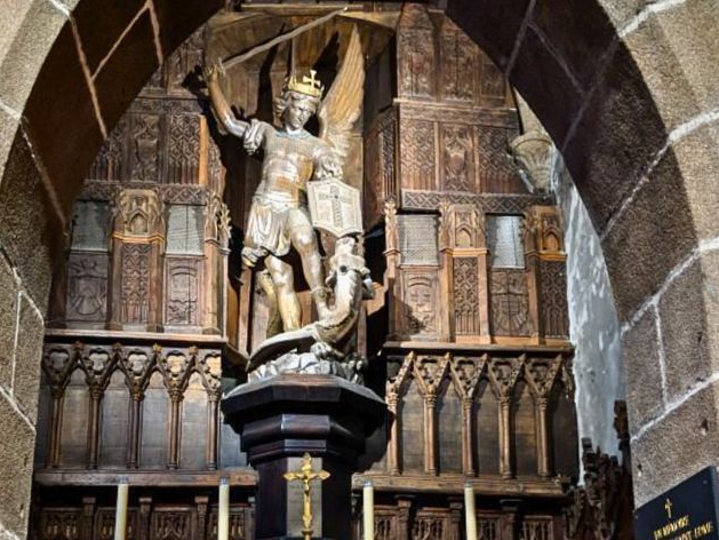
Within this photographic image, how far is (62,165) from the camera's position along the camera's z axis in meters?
3.04

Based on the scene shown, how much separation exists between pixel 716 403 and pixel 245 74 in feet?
23.1

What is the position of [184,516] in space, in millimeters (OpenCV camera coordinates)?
(-1102, 1553, 7474)

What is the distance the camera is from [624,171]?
3.01m

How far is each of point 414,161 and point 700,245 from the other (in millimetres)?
5865

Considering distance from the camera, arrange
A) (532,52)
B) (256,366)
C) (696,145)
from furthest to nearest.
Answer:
(256,366) → (532,52) → (696,145)

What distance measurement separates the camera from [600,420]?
24.1ft

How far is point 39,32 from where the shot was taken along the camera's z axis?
266cm

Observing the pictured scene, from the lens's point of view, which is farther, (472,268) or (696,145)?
(472,268)

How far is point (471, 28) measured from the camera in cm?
354

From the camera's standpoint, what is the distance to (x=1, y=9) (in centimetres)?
261

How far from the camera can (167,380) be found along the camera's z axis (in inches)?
303

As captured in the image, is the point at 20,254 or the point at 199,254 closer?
the point at 20,254

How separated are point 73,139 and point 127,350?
4.80m

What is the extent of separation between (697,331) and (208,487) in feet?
17.2

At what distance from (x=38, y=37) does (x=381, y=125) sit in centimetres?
626

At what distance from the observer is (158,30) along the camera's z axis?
328cm

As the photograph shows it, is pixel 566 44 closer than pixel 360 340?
Yes

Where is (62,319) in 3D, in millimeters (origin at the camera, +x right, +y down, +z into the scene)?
(-1941, 325, 7731)

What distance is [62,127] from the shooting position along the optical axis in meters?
2.98

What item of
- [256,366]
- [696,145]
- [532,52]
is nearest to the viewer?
[696,145]

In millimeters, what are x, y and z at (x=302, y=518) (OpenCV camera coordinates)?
(-323, 1406, 6715)

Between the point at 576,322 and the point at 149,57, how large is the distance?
5.12 metres
